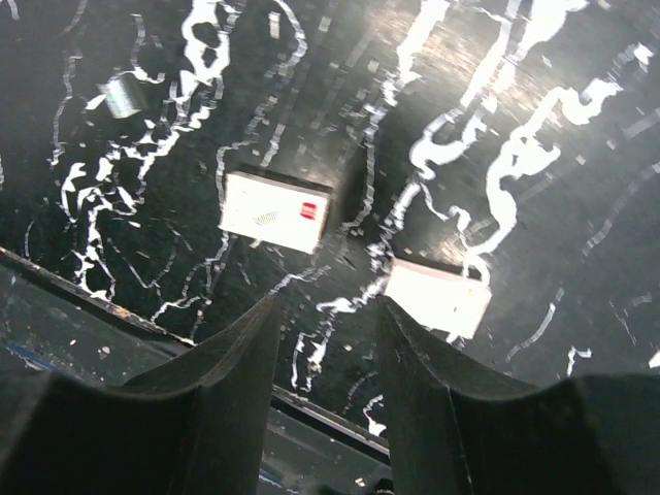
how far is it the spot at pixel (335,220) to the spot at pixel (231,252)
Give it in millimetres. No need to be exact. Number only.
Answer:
67
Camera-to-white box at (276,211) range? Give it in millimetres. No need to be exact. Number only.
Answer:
211
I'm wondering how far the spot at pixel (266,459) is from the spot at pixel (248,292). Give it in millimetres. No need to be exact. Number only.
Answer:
142
